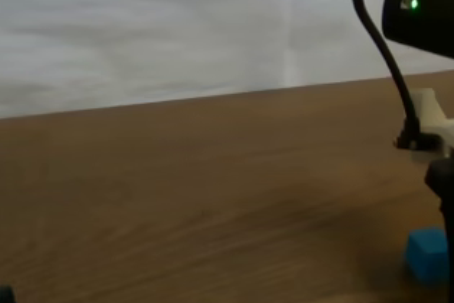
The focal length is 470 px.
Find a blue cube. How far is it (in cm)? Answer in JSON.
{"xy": [425, 253], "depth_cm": 34.2}
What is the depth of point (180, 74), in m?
0.64
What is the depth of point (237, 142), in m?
0.54
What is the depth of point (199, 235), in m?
0.40
